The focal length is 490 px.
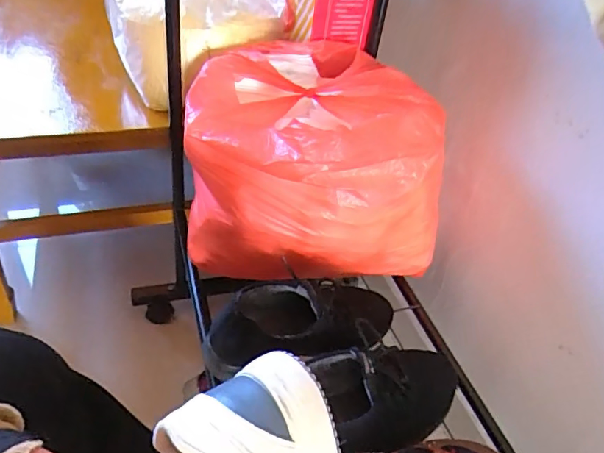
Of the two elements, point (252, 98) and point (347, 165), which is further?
point (252, 98)

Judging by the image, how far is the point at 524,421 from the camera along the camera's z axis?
0.63m

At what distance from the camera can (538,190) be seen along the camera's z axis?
23.46 inches

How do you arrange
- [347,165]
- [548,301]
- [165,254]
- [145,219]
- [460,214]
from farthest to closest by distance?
[165,254] → [145,219] → [460,214] → [548,301] → [347,165]

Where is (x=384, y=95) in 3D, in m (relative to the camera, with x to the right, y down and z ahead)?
(0.101, -0.161, 0.601)

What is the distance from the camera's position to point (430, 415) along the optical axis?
0.54 metres

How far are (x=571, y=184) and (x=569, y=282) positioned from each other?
0.12 m

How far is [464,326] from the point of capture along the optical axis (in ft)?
2.44

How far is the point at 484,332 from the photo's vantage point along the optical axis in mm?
709

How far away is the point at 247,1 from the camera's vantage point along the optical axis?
2.379 feet

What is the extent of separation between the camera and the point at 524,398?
2.071 feet

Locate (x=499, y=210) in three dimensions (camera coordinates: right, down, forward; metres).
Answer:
(0.269, -0.022, 0.667)

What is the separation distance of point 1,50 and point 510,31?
819 mm

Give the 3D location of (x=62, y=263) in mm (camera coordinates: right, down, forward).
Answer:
(-553, 85, 1112)

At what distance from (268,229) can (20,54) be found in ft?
1.96

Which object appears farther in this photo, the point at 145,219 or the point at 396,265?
the point at 145,219

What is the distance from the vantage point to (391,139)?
1.782 ft

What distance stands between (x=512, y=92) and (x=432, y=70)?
163 millimetres

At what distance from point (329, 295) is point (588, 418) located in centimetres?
32.6

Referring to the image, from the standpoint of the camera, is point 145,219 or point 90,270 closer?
point 145,219

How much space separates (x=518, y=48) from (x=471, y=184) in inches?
7.54

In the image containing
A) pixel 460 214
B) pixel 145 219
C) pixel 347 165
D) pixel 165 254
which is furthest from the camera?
pixel 165 254

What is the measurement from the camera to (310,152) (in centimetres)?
49.0
